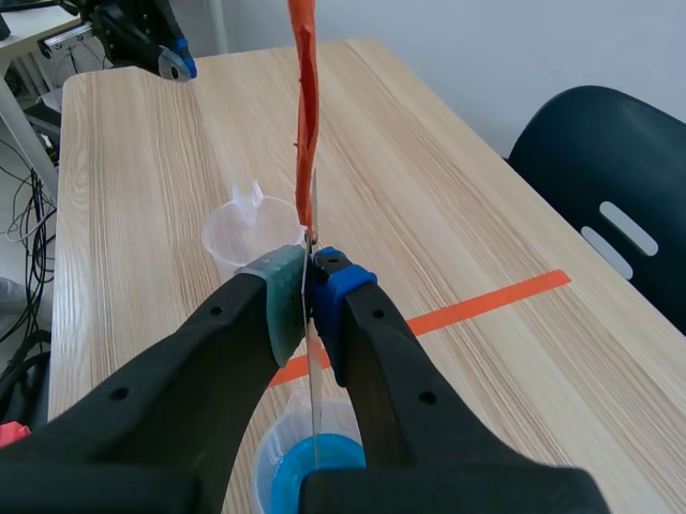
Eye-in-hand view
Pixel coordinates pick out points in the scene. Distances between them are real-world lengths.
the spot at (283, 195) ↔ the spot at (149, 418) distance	51 centimetres.
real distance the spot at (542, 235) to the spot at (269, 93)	49 centimetres.
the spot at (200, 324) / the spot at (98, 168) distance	60 centimetres.
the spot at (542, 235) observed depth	52 centimetres.
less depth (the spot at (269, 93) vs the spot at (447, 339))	The spot at (447, 339).
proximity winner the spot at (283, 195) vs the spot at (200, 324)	The spot at (200, 324).
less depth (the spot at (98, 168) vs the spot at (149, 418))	The spot at (149, 418).
